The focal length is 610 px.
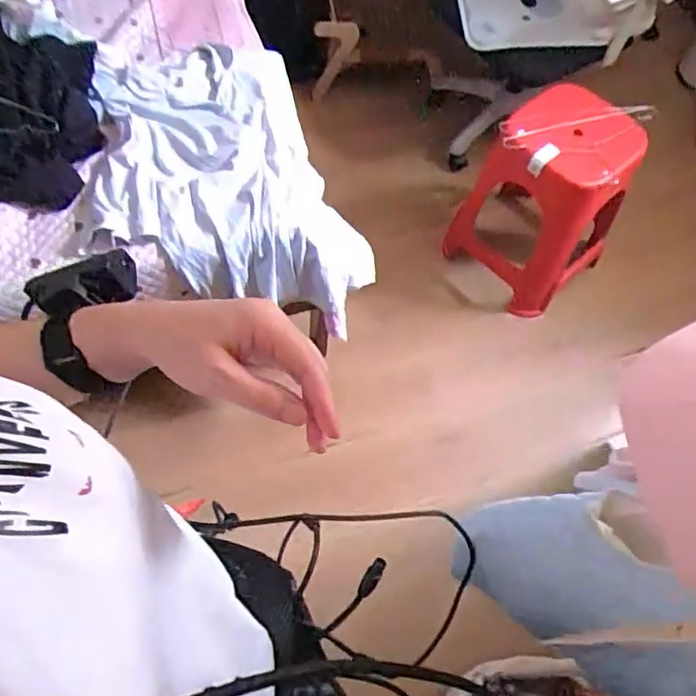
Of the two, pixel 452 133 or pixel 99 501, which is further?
pixel 452 133

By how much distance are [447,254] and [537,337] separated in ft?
1.670

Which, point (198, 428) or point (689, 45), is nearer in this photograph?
point (198, 428)

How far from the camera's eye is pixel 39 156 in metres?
1.123

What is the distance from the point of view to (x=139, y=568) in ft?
0.979

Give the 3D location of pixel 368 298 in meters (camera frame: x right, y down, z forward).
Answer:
(0.058, -0.142, 1.752)

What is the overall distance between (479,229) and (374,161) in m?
0.494

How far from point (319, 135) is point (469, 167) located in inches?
22.68

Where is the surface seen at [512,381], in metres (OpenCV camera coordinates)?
(0.430, 0.089, 1.594)

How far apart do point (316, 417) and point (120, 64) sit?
1.154 m

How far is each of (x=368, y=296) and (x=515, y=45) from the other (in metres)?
0.817

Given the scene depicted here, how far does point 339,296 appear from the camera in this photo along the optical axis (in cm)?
128.4

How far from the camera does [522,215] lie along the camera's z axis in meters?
1.821

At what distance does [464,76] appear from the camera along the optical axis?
1916mm

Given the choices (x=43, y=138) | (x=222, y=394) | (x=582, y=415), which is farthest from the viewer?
(x=582, y=415)

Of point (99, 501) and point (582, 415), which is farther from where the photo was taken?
point (582, 415)

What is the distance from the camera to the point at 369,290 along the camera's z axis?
1766mm

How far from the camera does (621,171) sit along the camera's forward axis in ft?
4.851

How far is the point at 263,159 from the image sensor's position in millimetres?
1149

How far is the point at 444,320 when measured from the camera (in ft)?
5.587

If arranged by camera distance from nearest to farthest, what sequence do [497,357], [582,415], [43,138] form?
1. [43,138]
2. [582,415]
3. [497,357]

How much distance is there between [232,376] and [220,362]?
1.1 centimetres

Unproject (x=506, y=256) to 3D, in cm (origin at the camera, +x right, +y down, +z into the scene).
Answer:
(49.2, -28.4, 189.1)
